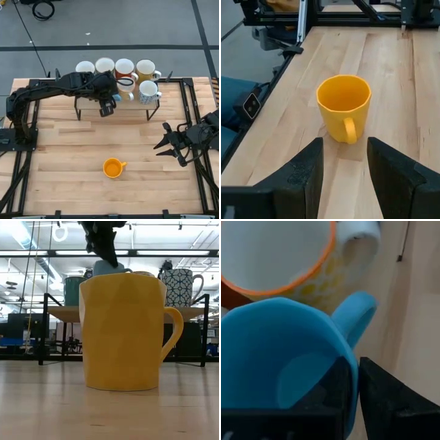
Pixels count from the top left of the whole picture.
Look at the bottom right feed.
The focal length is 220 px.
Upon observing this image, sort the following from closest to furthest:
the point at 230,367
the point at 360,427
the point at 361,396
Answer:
1. the point at 361,396
2. the point at 230,367
3. the point at 360,427

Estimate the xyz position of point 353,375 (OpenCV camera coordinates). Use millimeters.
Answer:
(10, 20, 94)

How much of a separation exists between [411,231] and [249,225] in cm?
32.6

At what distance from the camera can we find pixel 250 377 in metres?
0.149

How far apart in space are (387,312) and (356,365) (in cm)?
27.6

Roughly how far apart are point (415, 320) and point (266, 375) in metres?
0.266

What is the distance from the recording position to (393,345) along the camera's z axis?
344 mm

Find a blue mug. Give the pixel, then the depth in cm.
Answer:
[255,363], 15.3 cm

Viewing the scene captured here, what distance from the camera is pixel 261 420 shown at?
0.114ft

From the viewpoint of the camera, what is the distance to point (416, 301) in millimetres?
351

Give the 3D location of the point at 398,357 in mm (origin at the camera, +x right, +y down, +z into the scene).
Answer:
(108, 42, 338)

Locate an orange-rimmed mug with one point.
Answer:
[271, 249]

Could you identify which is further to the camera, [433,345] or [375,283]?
[375,283]

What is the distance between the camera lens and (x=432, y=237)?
0.368 meters

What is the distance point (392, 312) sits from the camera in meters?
0.355

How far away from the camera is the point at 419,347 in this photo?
33.5 centimetres

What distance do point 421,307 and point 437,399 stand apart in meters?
0.144

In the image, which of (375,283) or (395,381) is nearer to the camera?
(395,381)

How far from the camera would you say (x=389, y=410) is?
6.2 centimetres
